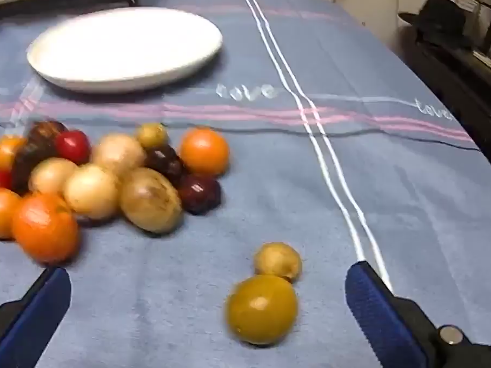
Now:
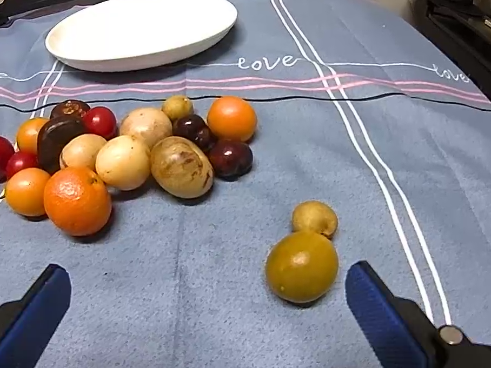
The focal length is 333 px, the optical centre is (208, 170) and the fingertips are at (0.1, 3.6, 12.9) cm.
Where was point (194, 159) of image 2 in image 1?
[162, 194]
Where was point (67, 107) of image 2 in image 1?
[43, 127]
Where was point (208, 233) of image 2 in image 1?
[172, 268]
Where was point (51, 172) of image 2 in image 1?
[21, 195]
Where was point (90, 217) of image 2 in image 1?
[56, 245]
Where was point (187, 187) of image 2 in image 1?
[154, 221]
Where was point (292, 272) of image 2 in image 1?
[250, 316]
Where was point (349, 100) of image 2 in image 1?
[326, 135]
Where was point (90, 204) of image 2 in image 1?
[56, 233]
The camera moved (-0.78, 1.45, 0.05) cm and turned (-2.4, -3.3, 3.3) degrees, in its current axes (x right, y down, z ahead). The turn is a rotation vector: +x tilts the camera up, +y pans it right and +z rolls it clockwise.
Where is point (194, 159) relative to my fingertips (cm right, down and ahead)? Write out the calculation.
Match in image 1: (162, 194)
Lens distortion: small
Corrected for the turn = (162, 194) rotated by (2.4, 3.3, -3.3) degrees = (183, 182)
Disparity in y = 182 - 159 = 23 px
Pixels from centre = 182 - 170 = 12 px
Depth = (focal length * move down - pixels from centre * move ahead) / disparity = (333 * 1.45 - 12 * 0.05) / 23 = (482.85 - 0.6) / 23 = 482.25 / 23 = 21.0 cm
Right of the camera = (x - centre x) * depth / focal length = (194 - 208) * 21.0 / 333 = -0.9 cm
Down from the camera = (y - centre y) * depth / focal length = (159 - 170) * 21.0 / 333 = -0.7 cm
From the fingertips = (right, down, depth) - fingertips = (-0.9, -0.7, 21.0) - (0.1, 3.6, 12.9) = (-1.0, -4.3, 8.1) cm
Would the fingertips close on that exact spot? no
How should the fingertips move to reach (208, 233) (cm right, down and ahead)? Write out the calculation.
Match in image 1: (172, 268)
Lens distortion: too large to triangulate
Depth by eye ≈ 20.5 cm
Right of the camera = (x - centre x) * depth / focal length = (208 - 208) * 20.5 / 333 = 0.0 cm
Down from the camera = (y - centre y) * depth / focal length = (233 - 170) * 20.5 / 333 = 3.9 cm
From the fingertips = (right, down, depth) - fingertips = (0.0, 3.9, 20.5) - (0.1, 3.6, 12.9) = (-0.1, 0.3, 7.6) cm
Would the fingertips close on that exact spot? no
